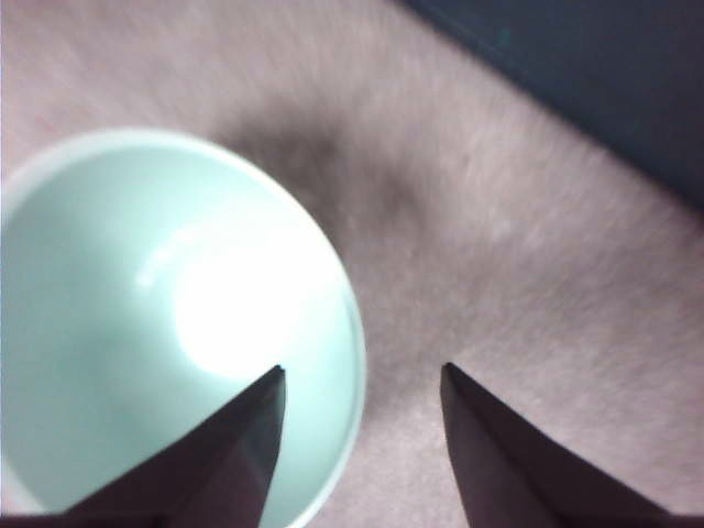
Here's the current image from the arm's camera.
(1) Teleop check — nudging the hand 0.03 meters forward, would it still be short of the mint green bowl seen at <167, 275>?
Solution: Yes.
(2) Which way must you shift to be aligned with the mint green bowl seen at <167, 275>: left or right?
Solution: Left.
